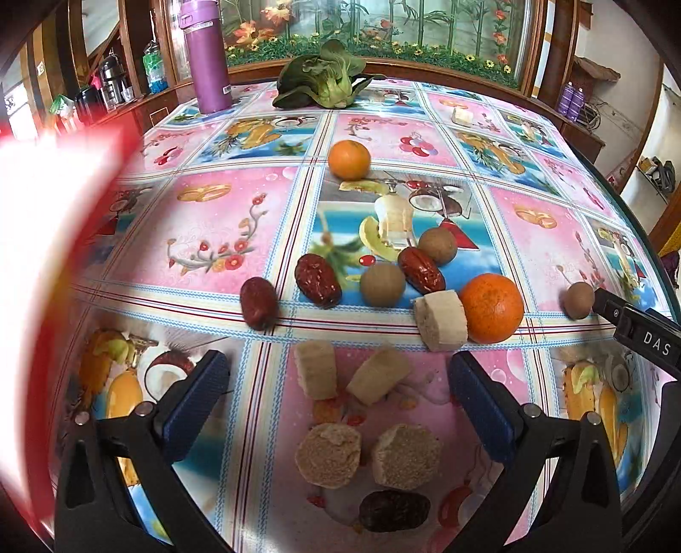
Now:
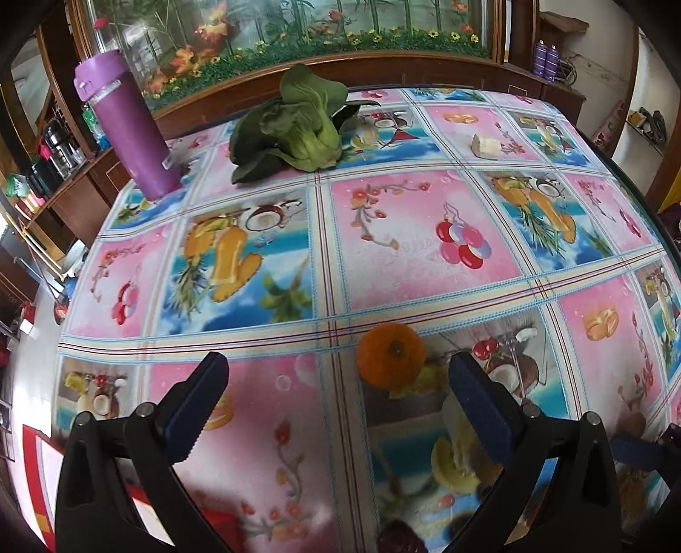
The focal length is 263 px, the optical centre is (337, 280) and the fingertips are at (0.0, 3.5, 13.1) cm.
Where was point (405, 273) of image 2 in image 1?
[371, 149]
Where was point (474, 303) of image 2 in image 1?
[414, 166]
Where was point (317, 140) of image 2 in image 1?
[336, 85]
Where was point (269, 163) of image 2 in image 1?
[301, 99]
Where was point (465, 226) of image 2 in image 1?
[422, 141]
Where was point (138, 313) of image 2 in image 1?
[179, 158]
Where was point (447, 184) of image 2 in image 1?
[420, 126]
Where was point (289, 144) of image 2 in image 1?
[317, 86]
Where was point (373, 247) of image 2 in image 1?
[354, 138]
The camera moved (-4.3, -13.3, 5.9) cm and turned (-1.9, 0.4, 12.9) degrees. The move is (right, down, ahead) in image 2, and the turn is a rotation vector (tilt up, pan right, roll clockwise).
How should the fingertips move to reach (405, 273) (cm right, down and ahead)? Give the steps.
Same point in image 1: (371, 149)
Lens distortion: too large to triangulate
Depth by eye ≈ 16.4 cm
Right of the camera ≈ 4.4 cm
Down from the camera ≈ -0.4 cm
Offset = (right, down, depth) - fingertips = (4.4, -0.4, 16.4) - (0.0, 3.5, 13.1) = (4.4, -3.9, 3.3) cm
Between the fingers? no
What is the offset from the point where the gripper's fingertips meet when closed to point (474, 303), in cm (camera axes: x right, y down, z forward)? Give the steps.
Same point in image 1: (414, 166)
Lens distortion: too large to triangulate
Depth by eye ≈ 14.6 cm
Right of the camera ≈ 8.4 cm
Down from the camera ≈ 1.4 cm
Offset = (right, down, depth) - fingertips = (8.4, 1.4, 14.6) - (0.0, 3.5, 13.1) = (8.4, -2.1, 1.5) cm
Between the fingers? no
